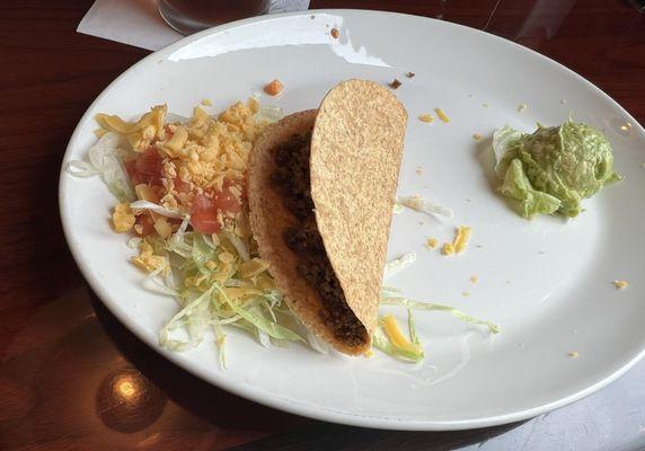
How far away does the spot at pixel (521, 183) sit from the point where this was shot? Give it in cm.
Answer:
52.9
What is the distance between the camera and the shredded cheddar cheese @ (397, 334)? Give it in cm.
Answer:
45.0
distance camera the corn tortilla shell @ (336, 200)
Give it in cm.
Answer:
45.9
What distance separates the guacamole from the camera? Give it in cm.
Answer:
54.1
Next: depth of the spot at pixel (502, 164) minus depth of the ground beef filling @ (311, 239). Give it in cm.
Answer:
8.5
